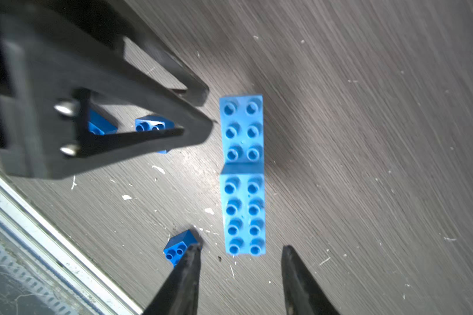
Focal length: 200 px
Work out how far left or right the blue end brick near (242, 175) is from the claw.
Answer: 0.6 centimeters to the left
Compute the distance along the gripper's forward axis from the finger tips to the blue end brick near (242, 175).
A: 4.6 centimeters
B: 7.2 centimeters
C: 17.5 centimeters
D: 11.2 centimeters
Answer: A: 4.6 centimeters
